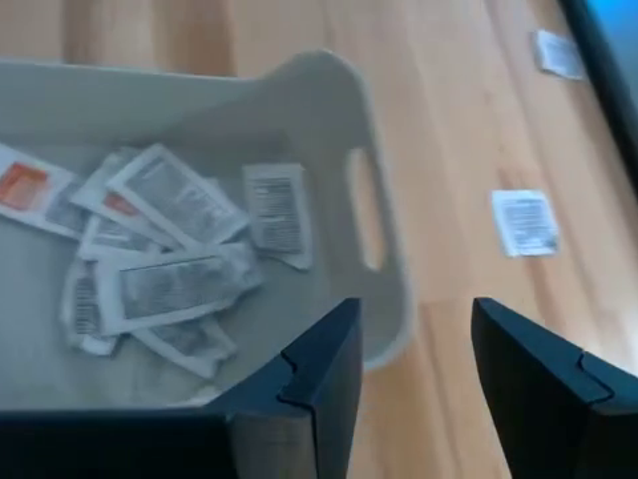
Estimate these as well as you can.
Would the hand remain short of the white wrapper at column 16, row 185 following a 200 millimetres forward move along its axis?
no
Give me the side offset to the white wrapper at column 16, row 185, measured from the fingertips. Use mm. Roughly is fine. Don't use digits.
left one hundred seventy-six millimetres
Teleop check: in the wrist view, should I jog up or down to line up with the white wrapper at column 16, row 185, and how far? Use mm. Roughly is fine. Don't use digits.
up twelve millimetres
